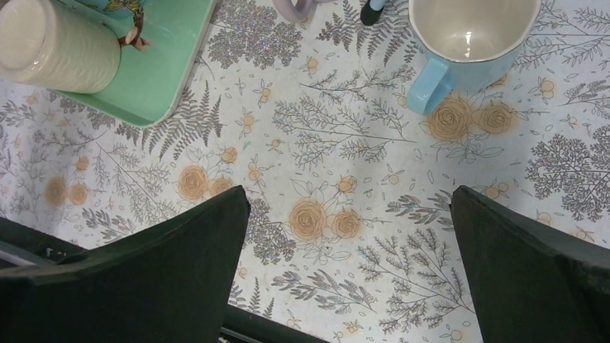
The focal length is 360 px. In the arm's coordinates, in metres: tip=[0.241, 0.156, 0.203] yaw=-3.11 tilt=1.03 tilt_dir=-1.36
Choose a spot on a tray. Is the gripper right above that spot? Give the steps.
Tray: pixel (139, 99)
Spot straight below the gripper: (411, 193)
Offset right in the image ≈ -0.328 m
Offset up in the image ≈ 0.116 m
Image right, in the arm's axes = (cos(yaw), sin(yaw)) = (cos(-3.11), sin(-3.11)) = (-1.000, -0.032)
Image up, in the arm's axes = (-sin(yaw), cos(yaw)) = (0.032, -1.000)
Move = offset right · image right + offset up · image up = -0.328 · (-1.000, -0.032) + 0.116 · (0.032, -1.000) = (0.332, -0.106) m
New position = tip + move = (0.241, 0.156) + (0.332, -0.106) = (0.573, 0.050) m
Distance to move = √(0.332² + (-0.106)²) = 0.349 m
Lined up (within 0.02 m)? 0.349 ≥ 0.02, so no
